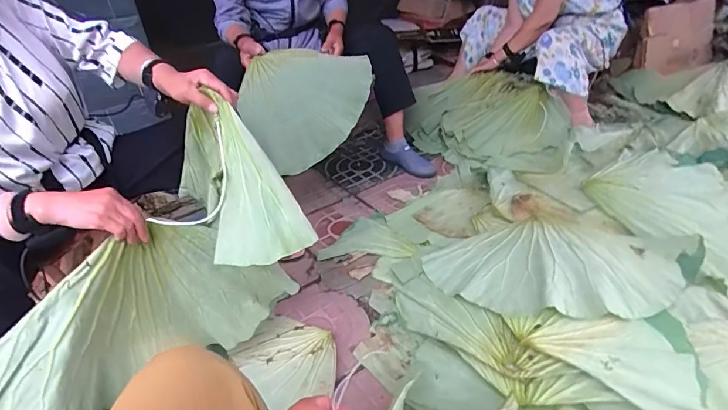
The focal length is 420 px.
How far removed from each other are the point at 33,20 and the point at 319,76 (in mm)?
766

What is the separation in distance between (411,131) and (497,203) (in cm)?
75.4

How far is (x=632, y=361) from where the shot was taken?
0.80m

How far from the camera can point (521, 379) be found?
33.07 inches

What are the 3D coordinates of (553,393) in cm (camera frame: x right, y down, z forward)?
(36.0, 36.0, 81.4)

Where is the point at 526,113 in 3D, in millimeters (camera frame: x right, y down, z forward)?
(676, -383, 1824)

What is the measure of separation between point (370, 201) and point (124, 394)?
46.72 inches

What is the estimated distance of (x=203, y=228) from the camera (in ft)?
2.76

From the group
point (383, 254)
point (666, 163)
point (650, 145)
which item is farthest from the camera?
point (650, 145)

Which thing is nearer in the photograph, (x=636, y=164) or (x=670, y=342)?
(x=670, y=342)

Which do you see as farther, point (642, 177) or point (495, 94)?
point (495, 94)

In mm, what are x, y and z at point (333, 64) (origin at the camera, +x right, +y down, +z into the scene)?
(-103, -457, 1373)

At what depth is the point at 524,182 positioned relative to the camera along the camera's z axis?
140.8 cm

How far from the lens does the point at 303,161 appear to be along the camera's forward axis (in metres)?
1.31

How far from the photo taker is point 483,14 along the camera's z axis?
2306 millimetres

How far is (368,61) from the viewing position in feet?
4.37

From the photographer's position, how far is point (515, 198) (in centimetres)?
132.1

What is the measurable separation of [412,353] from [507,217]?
0.51 m

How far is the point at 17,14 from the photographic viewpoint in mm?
763

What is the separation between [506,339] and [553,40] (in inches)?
51.81

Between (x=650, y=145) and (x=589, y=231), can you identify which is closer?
(x=589, y=231)

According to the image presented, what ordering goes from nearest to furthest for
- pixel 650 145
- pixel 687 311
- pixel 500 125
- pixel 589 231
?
pixel 687 311 < pixel 589 231 < pixel 650 145 < pixel 500 125

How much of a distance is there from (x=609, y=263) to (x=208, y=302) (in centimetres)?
89.8
